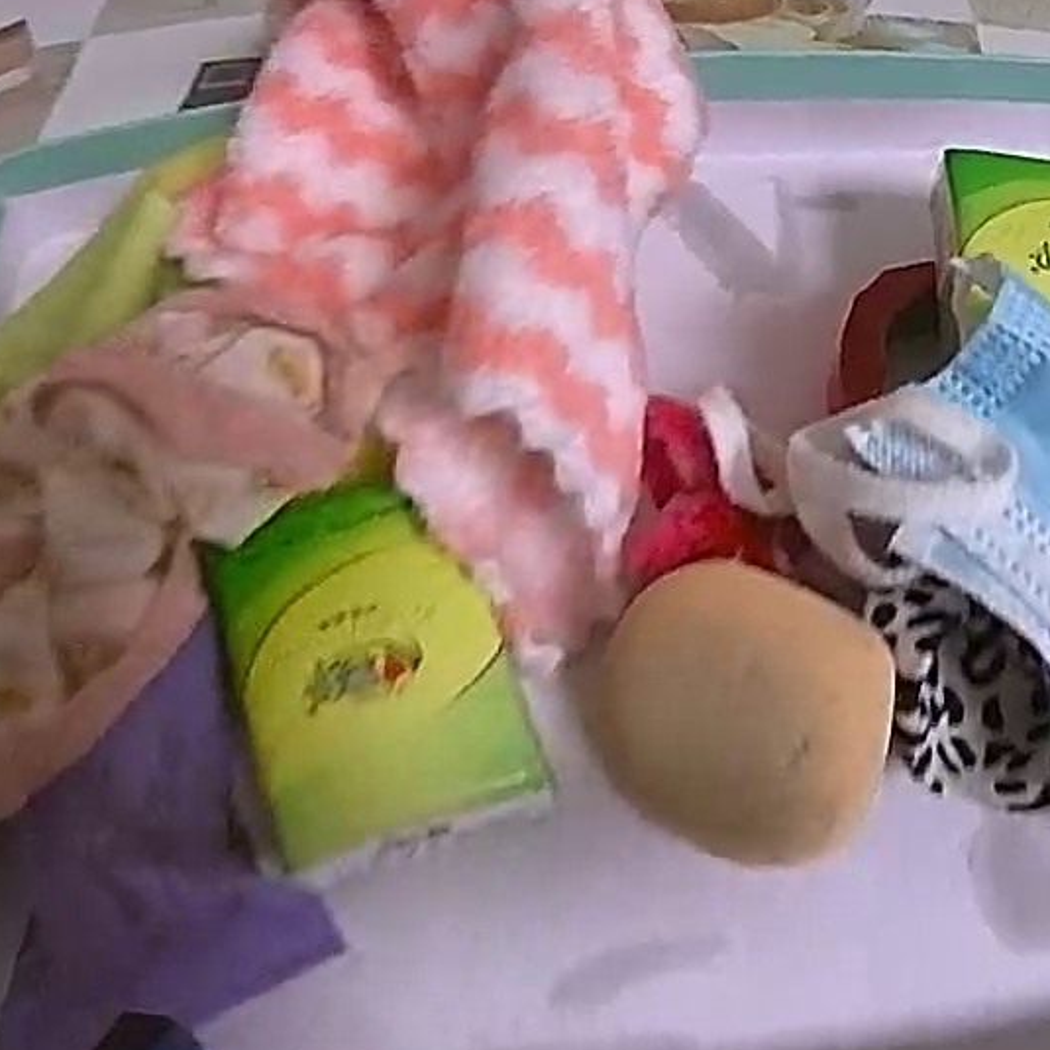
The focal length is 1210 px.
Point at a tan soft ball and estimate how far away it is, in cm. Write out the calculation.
Position in the image: (738, 699)
Opposite edges: (605, 645), (879, 782)
Size in pixels = √((879 - 605)² + (782 - 645)²) = 306 px
Physical size ≈ 5.0 cm
Distance from the camera = focal length × physical size / size in pixels = 1210 × 5.0 / 306 = 19.8 cm
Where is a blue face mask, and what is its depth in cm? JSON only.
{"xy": [1033, 479], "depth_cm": 17.9}
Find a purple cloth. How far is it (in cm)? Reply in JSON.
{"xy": [150, 913], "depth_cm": 16.3}
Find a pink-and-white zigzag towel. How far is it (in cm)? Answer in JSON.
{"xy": [422, 36], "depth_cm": 19.6}
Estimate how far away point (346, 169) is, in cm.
21.2
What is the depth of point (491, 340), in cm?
16.9
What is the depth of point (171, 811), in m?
0.184
